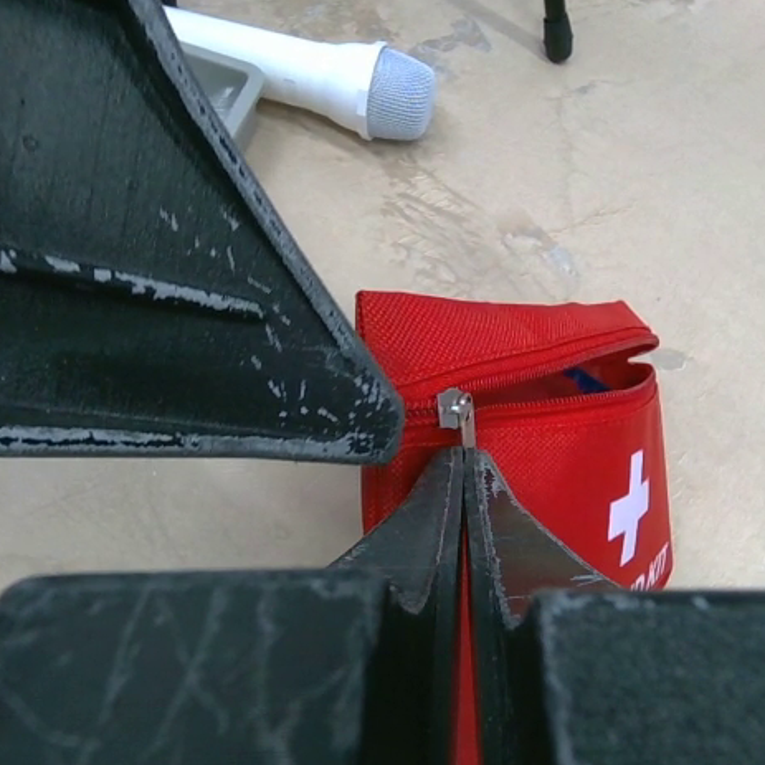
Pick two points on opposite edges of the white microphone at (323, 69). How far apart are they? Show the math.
True size ≈ 14.8 cm
Edge pixels: (177, 8), (431, 114)
Size in pixels = √((431 - 177)² + (114 - 8)²) = 275 px
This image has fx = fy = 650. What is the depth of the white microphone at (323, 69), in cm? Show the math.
Depth = focal length × true size / size in pixels = 650 × 14.8 / 275 = 35.0 cm
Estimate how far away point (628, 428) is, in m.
0.20
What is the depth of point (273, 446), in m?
0.11
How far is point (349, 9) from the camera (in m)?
0.41
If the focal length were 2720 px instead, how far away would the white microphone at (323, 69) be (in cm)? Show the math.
Depth = focal length × true size / size in pixels = 2720 × 14.8 / 275 = 146.4 cm
